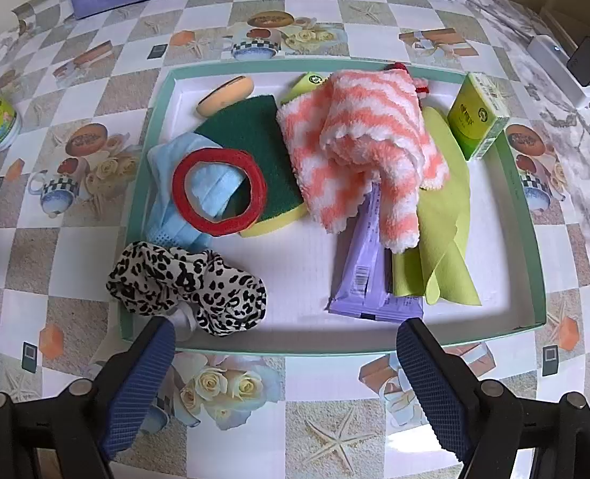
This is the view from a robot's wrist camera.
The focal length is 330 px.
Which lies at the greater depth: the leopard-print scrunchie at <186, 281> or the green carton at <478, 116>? The green carton
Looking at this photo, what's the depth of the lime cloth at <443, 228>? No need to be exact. 183 mm
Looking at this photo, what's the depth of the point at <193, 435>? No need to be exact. 188 mm
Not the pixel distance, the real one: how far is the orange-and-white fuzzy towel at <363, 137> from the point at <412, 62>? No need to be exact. 230 mm
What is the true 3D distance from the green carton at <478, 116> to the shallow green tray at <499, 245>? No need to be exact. 105 mm
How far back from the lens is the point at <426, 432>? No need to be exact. 188 mm
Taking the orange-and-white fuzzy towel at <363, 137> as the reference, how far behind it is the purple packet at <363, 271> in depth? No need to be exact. 64 mm
